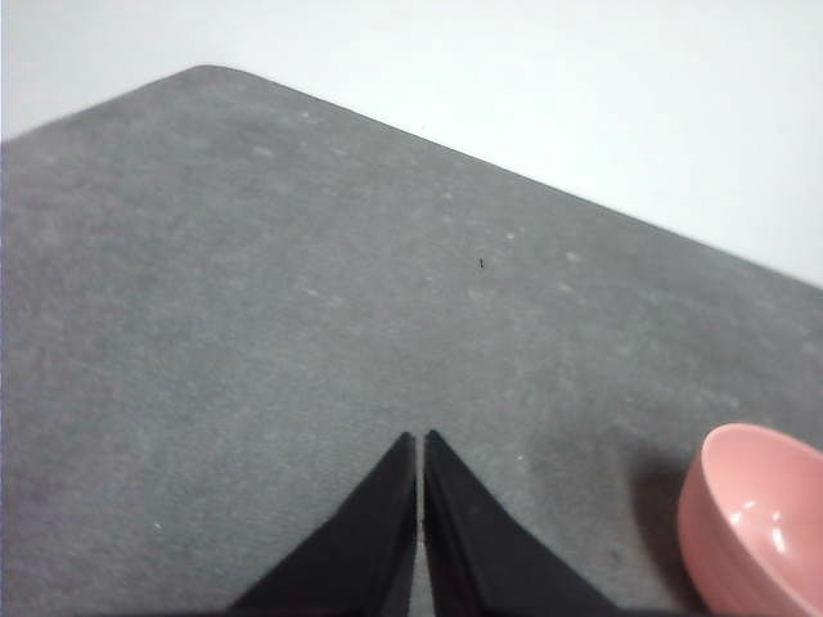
In camera terms, does the TCP go up or down to point at the red bowl at 755,521?
A. down
B. up
Answer:
A
how far sideways is the red bowl at 755,521 from the tool tip
A. 6.9 inches to the left
B. 6.9 inches to the right
Answer:
B
Would moving the gripper 3 inches in its pointing direction leave it still before the red bowl at 755,521?
A. Yes
B. No
Answer:
A
